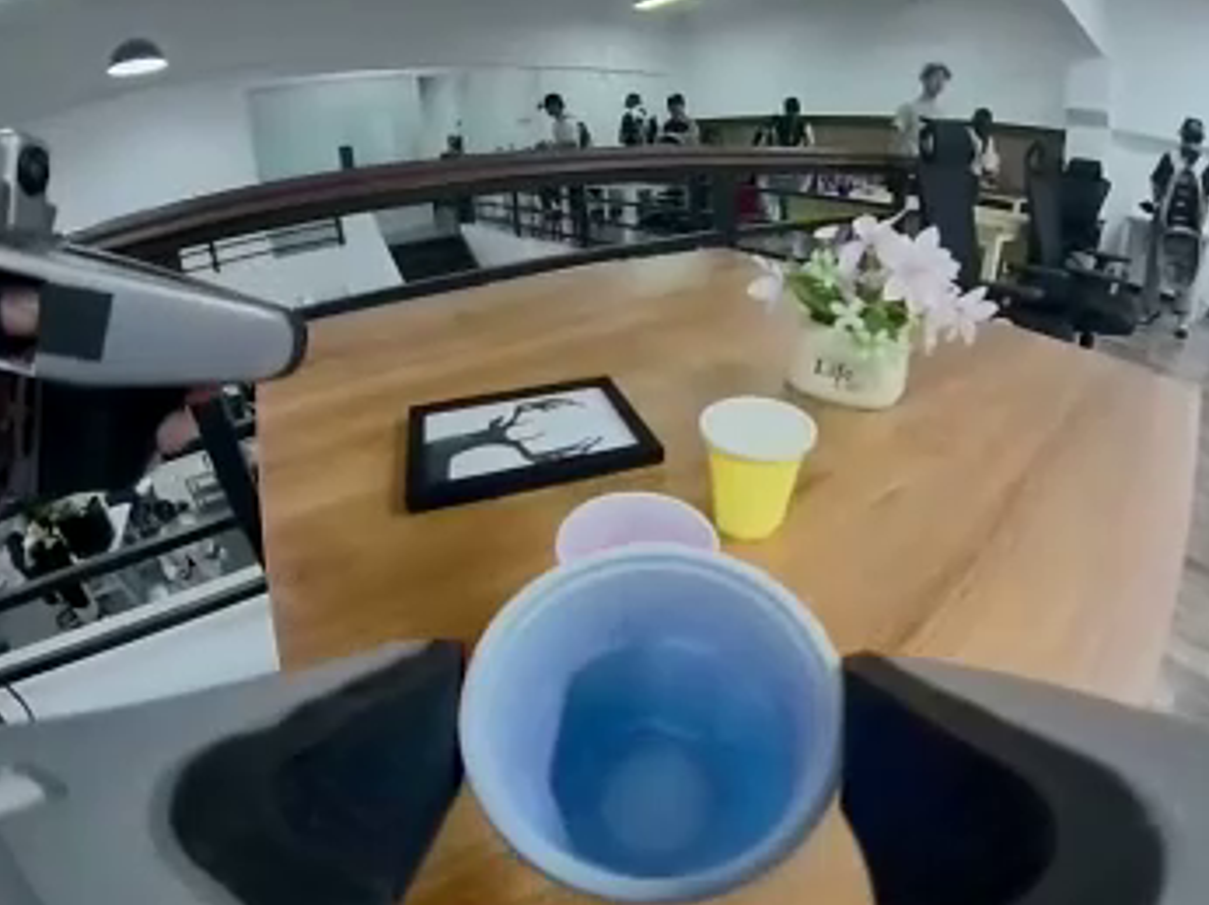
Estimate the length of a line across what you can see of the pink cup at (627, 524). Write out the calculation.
Real size ≈ 7.3 cm
Endpoints: (558, 531), (707, 517)
Apparent size = √((707 − 558)² + (531 − 517)²) = 150 px
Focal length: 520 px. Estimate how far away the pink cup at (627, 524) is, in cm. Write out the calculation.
Distance from the camera = focal length × real size / apparent size = 520 × 7.3 / 150 = 25.3 cm
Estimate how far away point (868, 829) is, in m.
0.067
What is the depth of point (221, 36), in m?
3.511
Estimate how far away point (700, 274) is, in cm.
101.2
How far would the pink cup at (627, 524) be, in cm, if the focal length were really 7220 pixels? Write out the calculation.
Distance from the camera = focal length × real size / apparent size = 7220 × 7.3 / 150 = 351.4 cm
